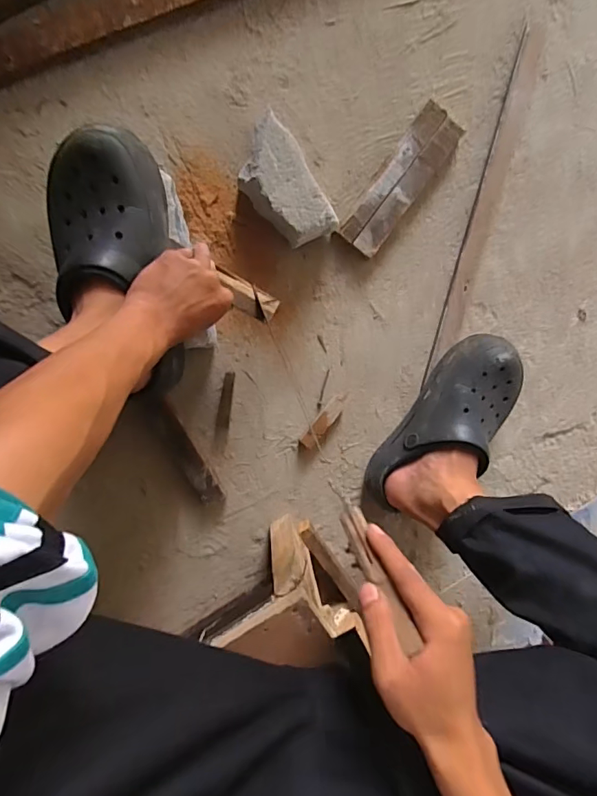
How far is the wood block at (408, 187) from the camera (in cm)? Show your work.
Opposite edges: (449, 115), (357, 249)
Real span ≈ 21.7 cm
Span in the image = √((449 − 357)² + (249 − 115)²) = 163 px
Focal length ≈ 470 px
Depth = focal length × real span / span in the image = 470 × 21.7 / 163 = 62.6 cm
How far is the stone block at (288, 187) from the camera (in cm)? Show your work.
Opposite edges: (265, 113), (330, 234)
Real span ≈ 17.2 cm
Span in the image = √((330 − 265)² + (234 − 113)²) = 137 px
Depth = focal length × real span / span in the image = 470 × 17.2 / 137 = 59.0 cm
